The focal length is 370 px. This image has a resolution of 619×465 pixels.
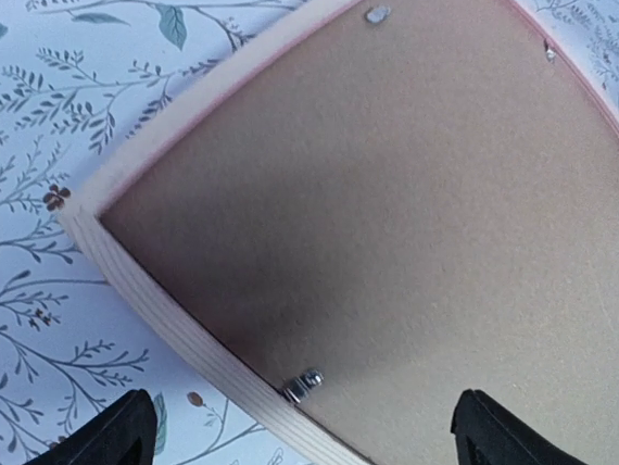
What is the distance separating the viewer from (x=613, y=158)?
0.23m

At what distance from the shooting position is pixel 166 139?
165 millimetres

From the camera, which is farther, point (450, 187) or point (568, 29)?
point (568, 29)

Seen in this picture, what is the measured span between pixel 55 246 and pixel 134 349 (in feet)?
0.20

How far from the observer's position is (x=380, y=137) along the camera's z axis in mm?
185

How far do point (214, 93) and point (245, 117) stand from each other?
21 mm

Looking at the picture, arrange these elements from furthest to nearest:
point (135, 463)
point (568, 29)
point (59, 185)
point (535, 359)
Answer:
point (568, 29)
point (535, 359)
point (59, 185)
point (135, 463)

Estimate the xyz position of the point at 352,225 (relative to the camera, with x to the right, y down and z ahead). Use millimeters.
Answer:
(20, -3, 175)

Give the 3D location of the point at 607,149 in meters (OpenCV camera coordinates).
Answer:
(0.244, -0.067, 0.230)

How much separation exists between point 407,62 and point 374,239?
0.11 m

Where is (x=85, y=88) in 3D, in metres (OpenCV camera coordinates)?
(-0.119, -0.077, 0.162)

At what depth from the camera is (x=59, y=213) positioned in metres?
0.15

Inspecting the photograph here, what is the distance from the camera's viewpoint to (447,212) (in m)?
0.19

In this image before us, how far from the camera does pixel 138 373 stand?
0.15 metres

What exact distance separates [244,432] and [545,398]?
18.0cm

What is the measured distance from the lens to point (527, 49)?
8.85 inches

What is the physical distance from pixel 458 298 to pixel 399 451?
85 millimetres

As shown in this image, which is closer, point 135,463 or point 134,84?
point 135,463

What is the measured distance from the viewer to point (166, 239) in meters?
0.16

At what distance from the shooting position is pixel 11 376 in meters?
0.13

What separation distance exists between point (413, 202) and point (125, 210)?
140 mm

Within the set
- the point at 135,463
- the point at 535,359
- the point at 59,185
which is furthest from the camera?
the point at 535,359
